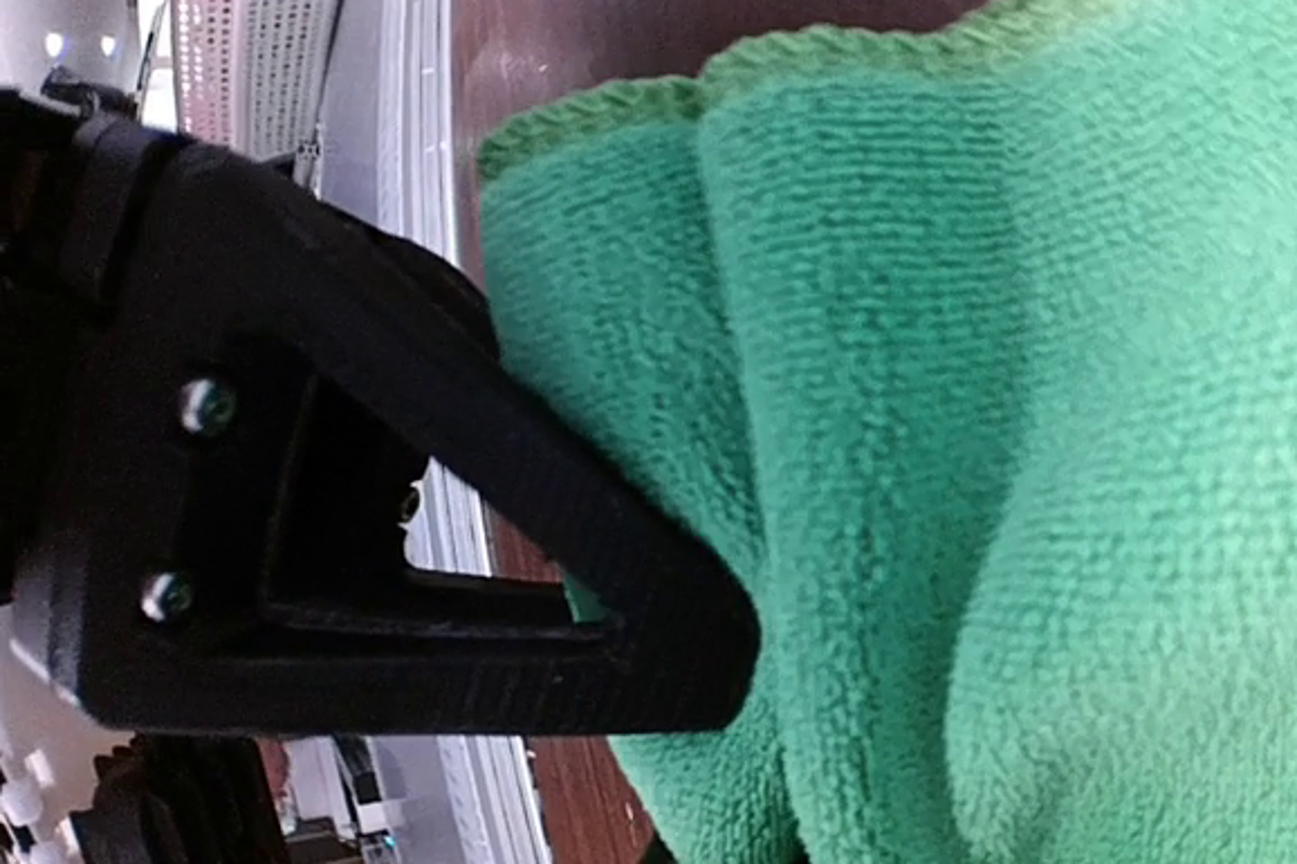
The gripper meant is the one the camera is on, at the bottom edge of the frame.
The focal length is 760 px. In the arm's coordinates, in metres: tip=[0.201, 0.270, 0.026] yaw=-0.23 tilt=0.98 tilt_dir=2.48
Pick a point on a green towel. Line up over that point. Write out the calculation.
Green towel: pixel (1015, 328)
Spot straight below the gripper: (826, 812)
Gap right in the picture ≈ 0.033 m
Gap up in the picture ≈ 0.065 m
Picture right, in the arm's axes = (cos(yaw), sin(yaw)) = (cos(-0.23), sin(-0.23)) = (0.974, -0.228)
Picture up, in the arm's axes = (-sin(yaw), cos(yaw)) = (0.228, 0.974)
Move = gap right · picture right + gap up · picture up = 0.033 · (0.974, -0.228) + 0.065 · (0.228, 0.974) = (0.047, 0.056) m
New position = tip + move = (0.201, 0.270) + (0.047, 0.056) = (0.248, 0.326) m
Distance to move = √(0.047² + 0.056²) = 0.073 m
Lined up to begin with (within 0.02 m)? 0.073 ≥ 0.02, so no
